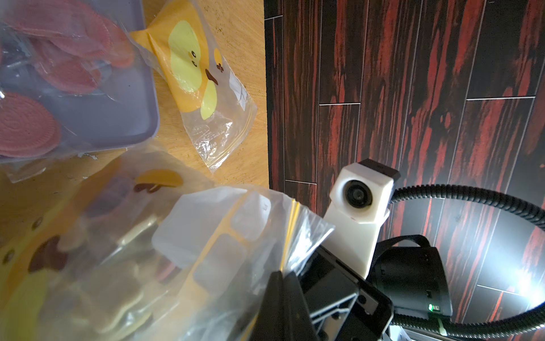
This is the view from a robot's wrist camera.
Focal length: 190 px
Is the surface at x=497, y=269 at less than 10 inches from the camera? No.
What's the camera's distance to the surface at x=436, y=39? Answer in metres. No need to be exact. 0.43 metres.
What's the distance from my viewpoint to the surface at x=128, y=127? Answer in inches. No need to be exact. 9 inches.
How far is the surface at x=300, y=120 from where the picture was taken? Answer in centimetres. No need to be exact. 59 centimetres.
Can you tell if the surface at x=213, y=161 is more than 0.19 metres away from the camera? Yes.
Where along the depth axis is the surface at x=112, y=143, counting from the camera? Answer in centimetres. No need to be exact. 21 centimetres.
